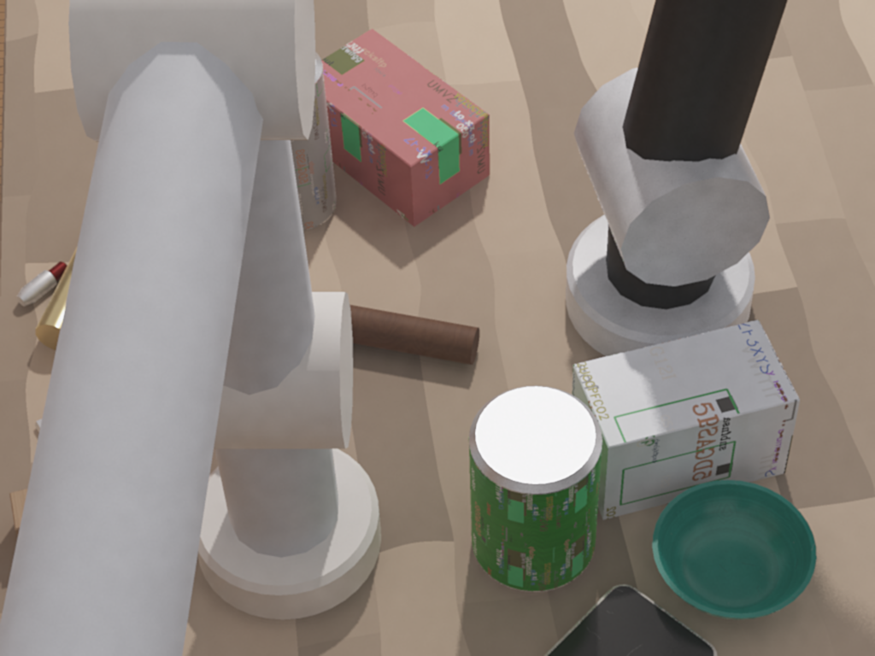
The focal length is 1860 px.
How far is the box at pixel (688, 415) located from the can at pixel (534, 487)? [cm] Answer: 12.1 centimeters.
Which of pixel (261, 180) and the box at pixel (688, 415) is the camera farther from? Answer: The box at pixel (688, 415).
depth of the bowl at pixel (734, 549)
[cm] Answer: 110.3 centimeters.
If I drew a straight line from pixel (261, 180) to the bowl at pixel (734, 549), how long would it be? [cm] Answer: 42.5 centimeters.
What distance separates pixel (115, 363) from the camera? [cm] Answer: 67.2 centimeters.
